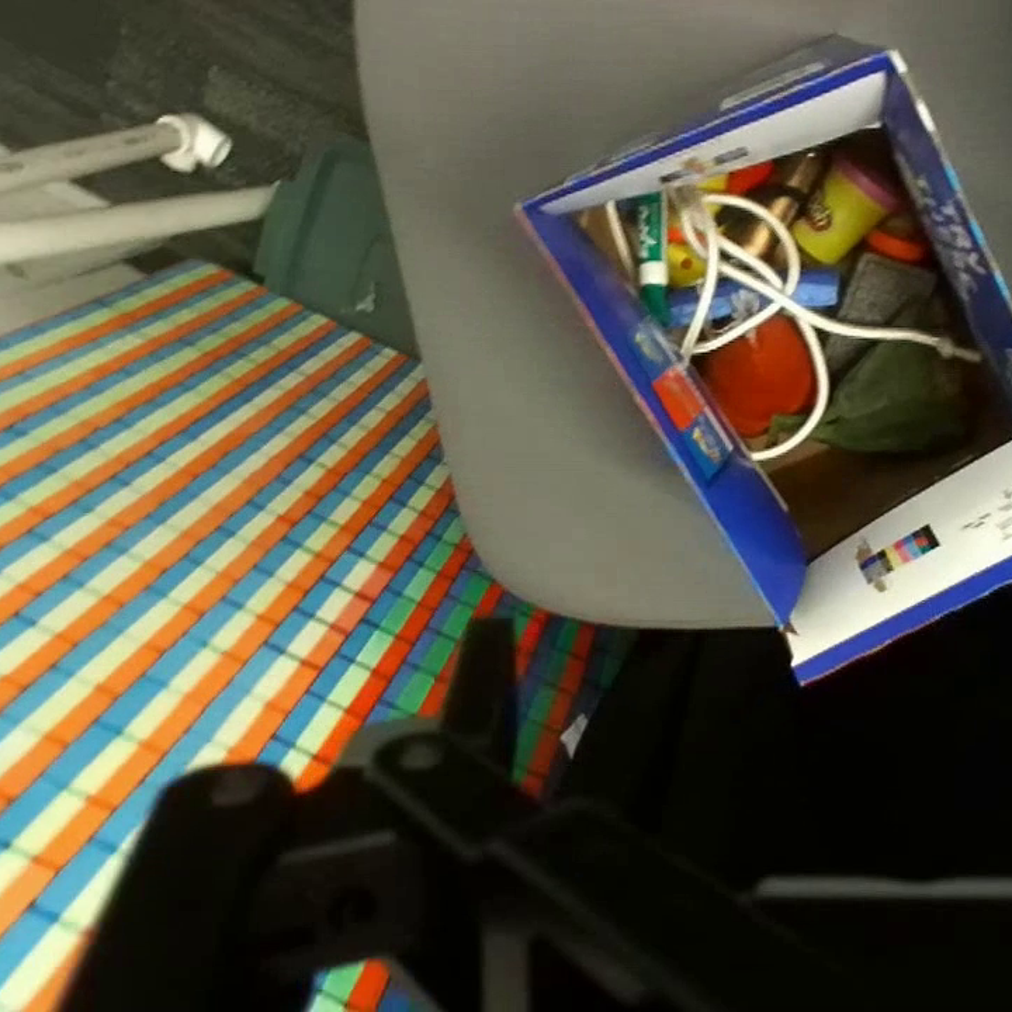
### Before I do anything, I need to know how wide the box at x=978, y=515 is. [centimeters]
16 cm

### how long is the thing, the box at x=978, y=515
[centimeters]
26 cm

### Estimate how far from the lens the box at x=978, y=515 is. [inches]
20 in

